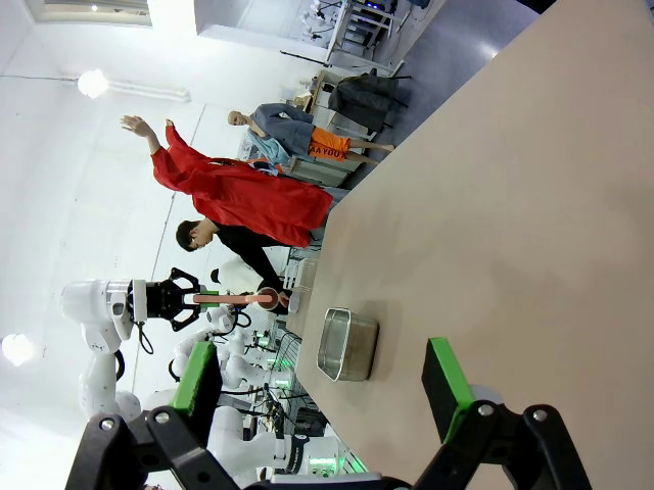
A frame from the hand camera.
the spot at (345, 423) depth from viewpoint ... 64 centimeters
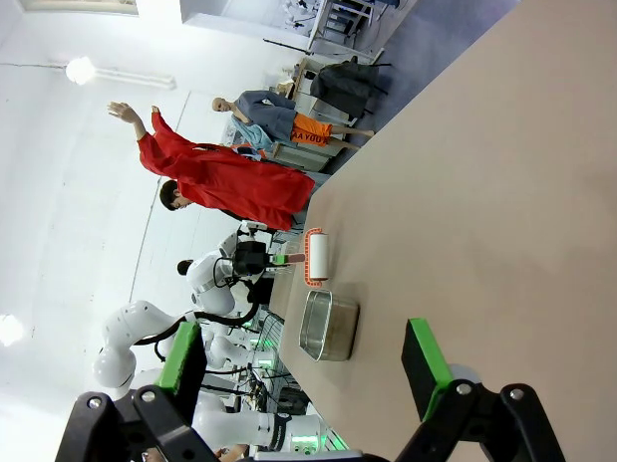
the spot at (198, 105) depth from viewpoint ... 458 centimeters
